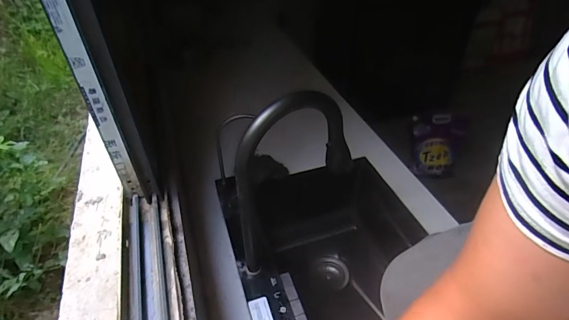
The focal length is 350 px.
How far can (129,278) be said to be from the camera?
20.65 inches

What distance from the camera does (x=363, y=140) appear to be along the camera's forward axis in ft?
3.558

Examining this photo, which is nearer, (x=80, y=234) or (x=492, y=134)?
(x=80, y=234)

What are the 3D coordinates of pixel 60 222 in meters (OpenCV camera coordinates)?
(-1.189, 0.331, 1.868)

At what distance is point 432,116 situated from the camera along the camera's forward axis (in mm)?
2068

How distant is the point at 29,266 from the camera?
1.532 meters

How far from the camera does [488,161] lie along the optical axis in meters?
2.098

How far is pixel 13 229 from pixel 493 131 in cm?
243.7

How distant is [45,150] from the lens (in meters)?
2.353

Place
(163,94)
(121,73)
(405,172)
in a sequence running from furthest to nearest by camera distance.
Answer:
(163,94), (121,73), (405,172)

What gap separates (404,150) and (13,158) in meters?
1.967

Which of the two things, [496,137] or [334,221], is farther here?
[496,137]

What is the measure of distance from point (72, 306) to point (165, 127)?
77.0cm

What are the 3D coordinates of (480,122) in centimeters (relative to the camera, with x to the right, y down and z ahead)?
(110.8, -20.9, 199.6)

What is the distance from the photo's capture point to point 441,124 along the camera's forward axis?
6.682 ft

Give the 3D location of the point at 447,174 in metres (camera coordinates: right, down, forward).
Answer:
(1.007, 0.091, 2.179)

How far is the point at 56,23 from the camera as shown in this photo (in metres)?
0.437

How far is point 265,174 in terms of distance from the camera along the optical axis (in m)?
0.965

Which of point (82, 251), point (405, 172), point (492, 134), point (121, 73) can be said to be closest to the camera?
point (82, 251)

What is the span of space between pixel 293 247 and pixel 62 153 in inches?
80.05

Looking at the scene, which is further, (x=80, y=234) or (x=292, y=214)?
(x=292, y=214)

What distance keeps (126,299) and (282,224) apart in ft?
1.968

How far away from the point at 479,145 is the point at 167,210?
1.983 metres
